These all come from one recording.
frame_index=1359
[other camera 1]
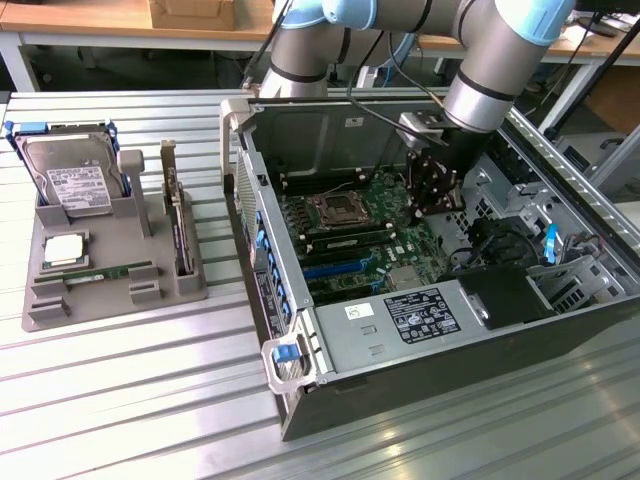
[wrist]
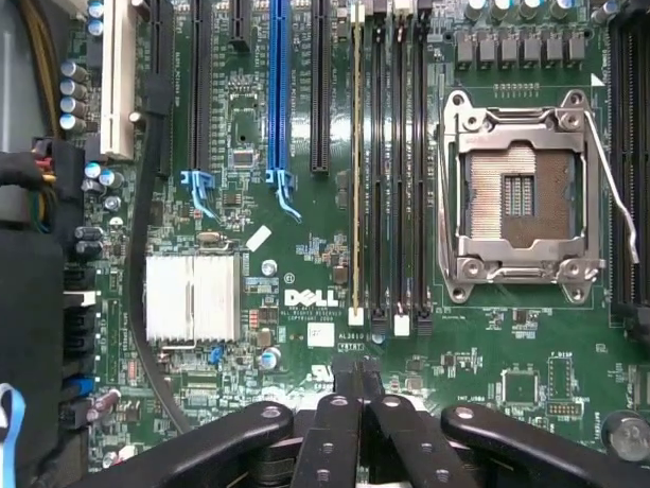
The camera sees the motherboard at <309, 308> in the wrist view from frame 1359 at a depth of 207 mm.
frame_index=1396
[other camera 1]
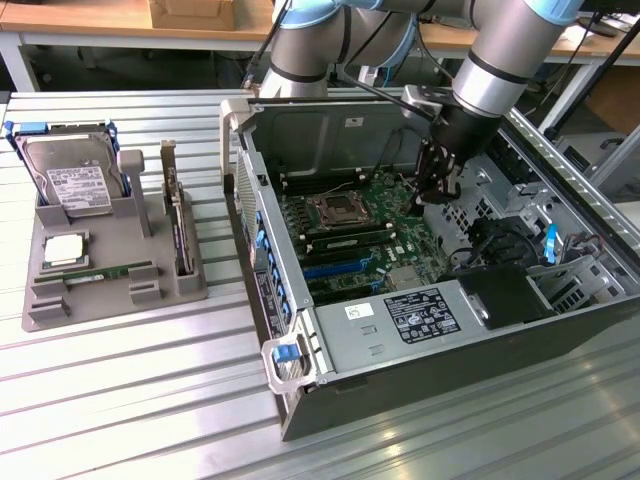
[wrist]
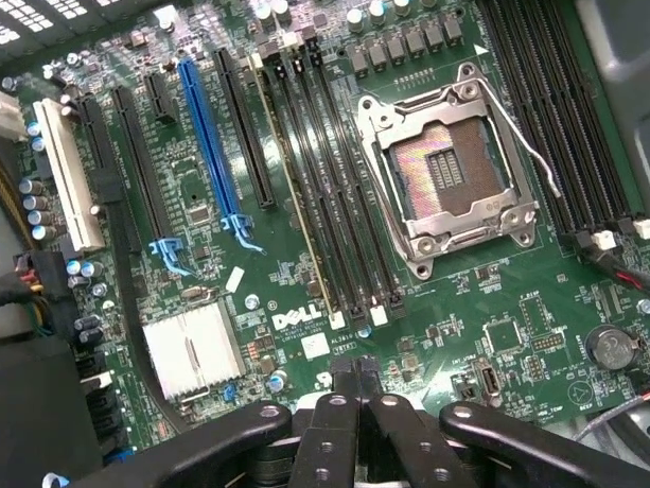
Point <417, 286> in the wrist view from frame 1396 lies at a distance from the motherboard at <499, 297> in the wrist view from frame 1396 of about 43 mm.
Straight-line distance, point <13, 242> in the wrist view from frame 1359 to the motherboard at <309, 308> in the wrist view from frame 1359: 128 mm.
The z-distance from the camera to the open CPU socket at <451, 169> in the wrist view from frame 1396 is 220 mm.
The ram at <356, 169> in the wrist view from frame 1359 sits 203 mm from the camera.
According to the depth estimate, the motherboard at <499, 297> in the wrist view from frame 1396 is 218 mm from the camera.
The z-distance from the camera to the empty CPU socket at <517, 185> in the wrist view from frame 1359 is 200 mm.
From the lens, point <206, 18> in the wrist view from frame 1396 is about 237 mm away.
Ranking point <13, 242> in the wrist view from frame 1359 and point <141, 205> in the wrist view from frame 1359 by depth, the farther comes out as point <141, 205> in the wrist view from frame 1359.
